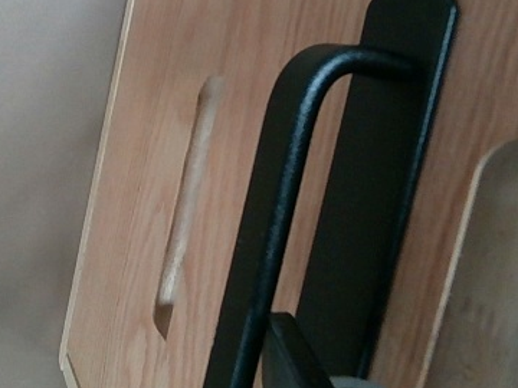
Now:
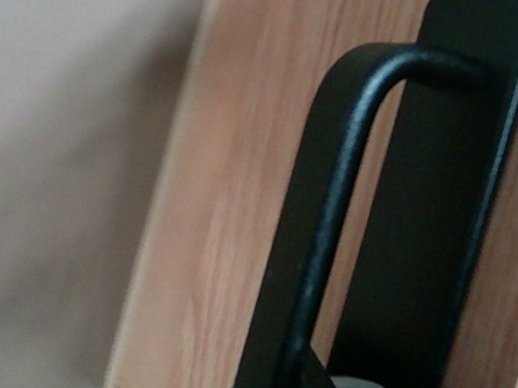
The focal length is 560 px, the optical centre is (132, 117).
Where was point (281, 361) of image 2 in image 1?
on the gripper
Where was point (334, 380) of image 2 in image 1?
on the gripper
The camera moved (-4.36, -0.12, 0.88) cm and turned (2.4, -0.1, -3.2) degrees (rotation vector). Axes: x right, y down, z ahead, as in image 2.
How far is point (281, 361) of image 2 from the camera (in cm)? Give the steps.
In image 1: it moves with the camera, so can't triangulate
Depth ≈ 11.5 cm
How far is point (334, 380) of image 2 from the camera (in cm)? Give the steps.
In image 1: it moves with the camera, so can't triangulate
Depth ≈ 13.7 cm
